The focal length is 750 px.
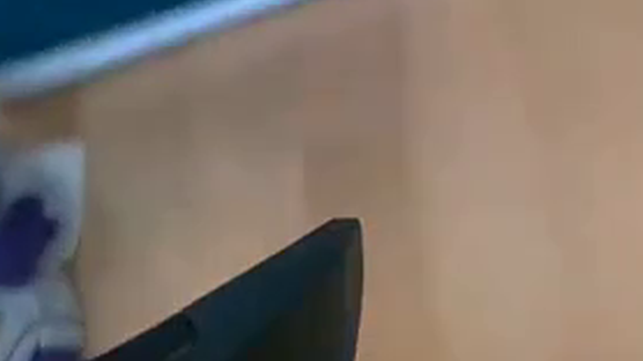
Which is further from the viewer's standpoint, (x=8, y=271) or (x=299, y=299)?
(x=8, y=271)

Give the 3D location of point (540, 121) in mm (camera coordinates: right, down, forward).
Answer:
(91, -24, 303)

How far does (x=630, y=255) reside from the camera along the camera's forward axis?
278 millimetres

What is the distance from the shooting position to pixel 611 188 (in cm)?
28.7

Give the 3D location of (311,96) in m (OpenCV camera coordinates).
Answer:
(-0.003, -0.037, 0.335)

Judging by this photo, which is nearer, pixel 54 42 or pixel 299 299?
pixel 299 299

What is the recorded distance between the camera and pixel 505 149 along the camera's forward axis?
304mm

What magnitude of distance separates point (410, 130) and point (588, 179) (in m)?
0.078

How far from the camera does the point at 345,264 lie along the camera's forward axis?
93mm

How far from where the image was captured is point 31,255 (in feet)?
1.126

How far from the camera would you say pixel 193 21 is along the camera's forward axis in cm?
33.8

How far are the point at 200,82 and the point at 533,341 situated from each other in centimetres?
18.4

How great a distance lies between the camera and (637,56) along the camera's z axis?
297 millimetres

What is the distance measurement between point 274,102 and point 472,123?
0.088 m

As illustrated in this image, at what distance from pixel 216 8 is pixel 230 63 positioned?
0.093ft

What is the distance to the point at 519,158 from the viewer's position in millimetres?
302

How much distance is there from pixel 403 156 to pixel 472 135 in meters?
0.030

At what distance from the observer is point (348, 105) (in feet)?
1.081

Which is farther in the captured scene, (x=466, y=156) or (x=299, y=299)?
(x=466, y=156)

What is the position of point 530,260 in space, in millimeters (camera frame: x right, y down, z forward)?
(83, 32, 290)

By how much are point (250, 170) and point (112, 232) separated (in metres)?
0.064
